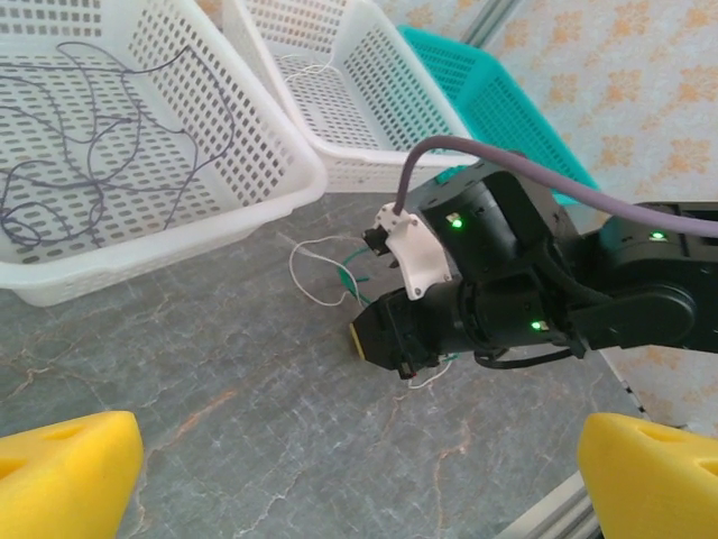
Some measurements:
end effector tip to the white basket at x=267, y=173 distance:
35 cm.
